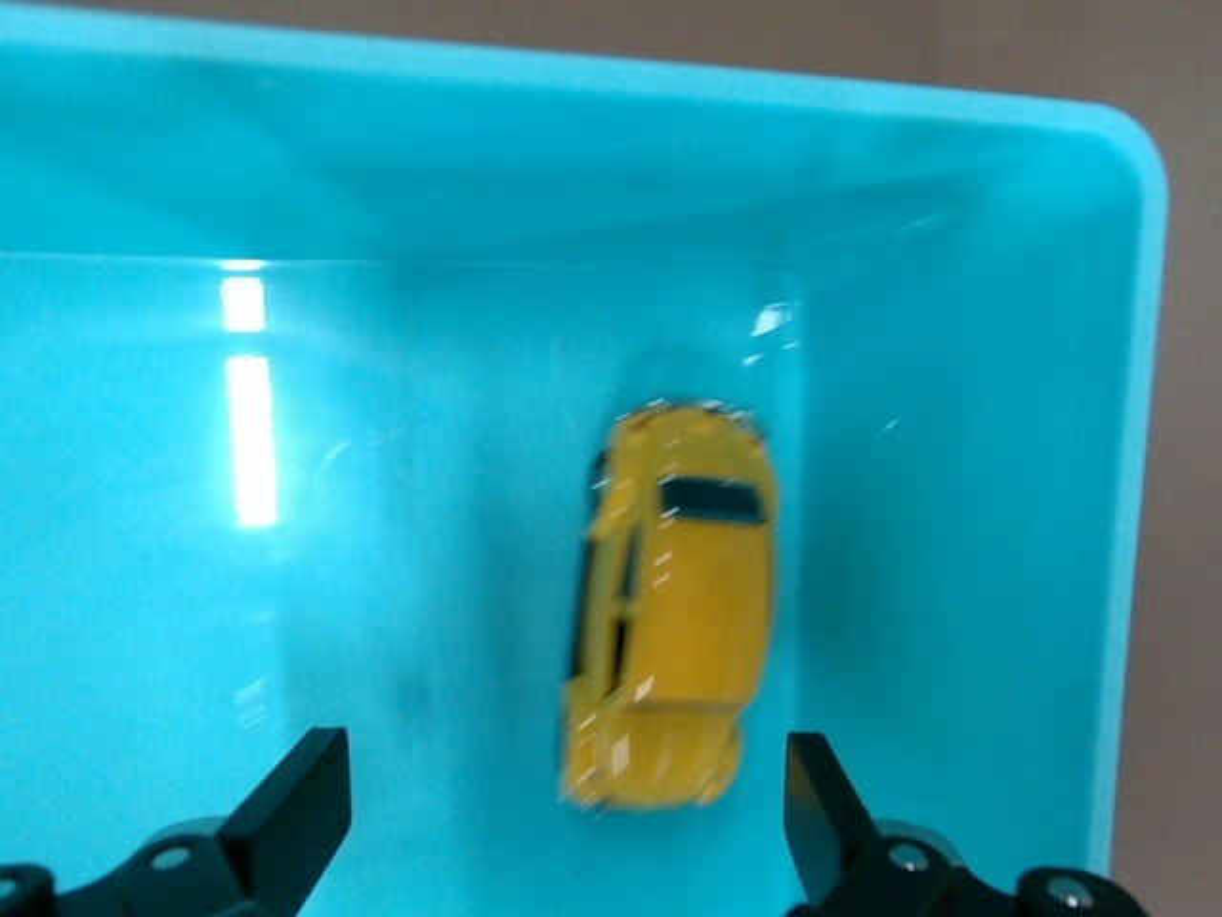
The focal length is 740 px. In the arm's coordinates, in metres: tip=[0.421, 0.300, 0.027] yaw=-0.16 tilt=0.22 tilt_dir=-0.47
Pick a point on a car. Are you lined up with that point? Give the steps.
Car: pixel (680, 554)
Where the gripper would land: (555, 695)
Error right in the picture ≈ 0.027 m
Error up in the picture ≈ 0.041 m
Picture right, in the arm's axes = (cos(yaw), sin(yaw)) = (cos(-0.16), sin(-0.16)) = (0.987, -0.159)
Picture up, in the arm's axes = (-sin(yaw), cos(yaw)) = (0.159, 0.987)
Move = error right × picture right + error up × picture up = 0.027 × (0.987, -0.159) + 0.041 × (0.159, 0.987) = (0.033, 0.036) m
Goal = tip + move = (0.421, 0.300) + (0.033, 0.036) = (0.454, 0.336) m
Length of the move = √(0.033² + 0.036²) = 0.049 m
Lined up (within 0.02 m)? 0.049 ≥ 0.02, so no
